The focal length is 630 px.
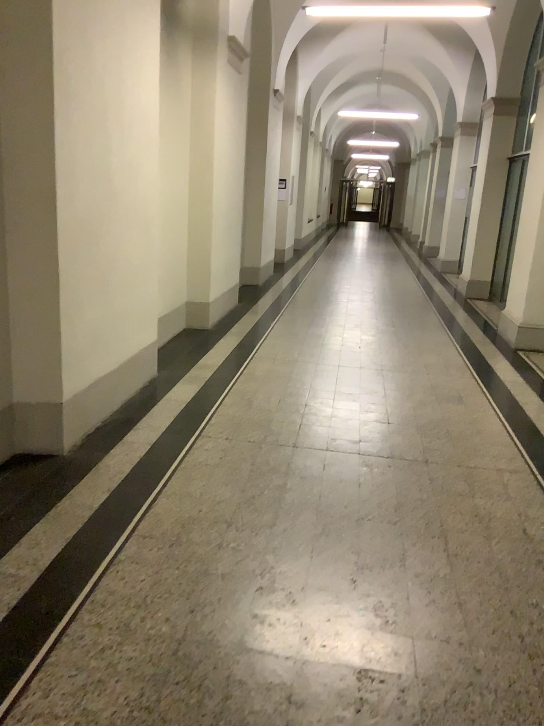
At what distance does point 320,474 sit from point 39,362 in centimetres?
166

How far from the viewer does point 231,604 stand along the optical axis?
2387 mm

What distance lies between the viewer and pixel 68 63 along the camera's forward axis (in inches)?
128

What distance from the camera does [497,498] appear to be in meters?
3.39

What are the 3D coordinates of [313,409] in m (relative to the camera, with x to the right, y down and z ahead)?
(0.30, 0.34, 4.54)

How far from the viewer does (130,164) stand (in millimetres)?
4253

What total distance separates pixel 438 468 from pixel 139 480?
67.8 inches

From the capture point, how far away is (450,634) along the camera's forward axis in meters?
2.31

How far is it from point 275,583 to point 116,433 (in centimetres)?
178

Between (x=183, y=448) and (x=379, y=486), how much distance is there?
1.17 meters

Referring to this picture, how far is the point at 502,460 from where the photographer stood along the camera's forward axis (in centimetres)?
390

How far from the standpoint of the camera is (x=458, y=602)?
250cm

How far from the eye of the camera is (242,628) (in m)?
2.26

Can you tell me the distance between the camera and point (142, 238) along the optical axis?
15.4 feet

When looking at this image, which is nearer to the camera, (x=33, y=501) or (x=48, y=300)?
(x=33, y=501)

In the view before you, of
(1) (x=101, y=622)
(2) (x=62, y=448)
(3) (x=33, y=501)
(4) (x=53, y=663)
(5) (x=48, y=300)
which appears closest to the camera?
(4) (x=53, y=663)

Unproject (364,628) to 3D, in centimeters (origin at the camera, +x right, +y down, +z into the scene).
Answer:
(34, 97, 231)

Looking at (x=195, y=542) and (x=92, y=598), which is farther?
(x=195, y=542)

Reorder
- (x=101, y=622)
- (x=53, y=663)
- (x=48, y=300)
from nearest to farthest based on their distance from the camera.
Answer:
(x=53, y=663) < (x=101, y=622) < (x=48, y=300)

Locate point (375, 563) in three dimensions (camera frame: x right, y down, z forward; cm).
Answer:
(45, 86, 272)

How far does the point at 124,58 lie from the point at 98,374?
2011 millimetres

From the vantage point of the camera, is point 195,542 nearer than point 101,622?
No

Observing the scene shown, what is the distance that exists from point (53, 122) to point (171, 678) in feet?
8.64
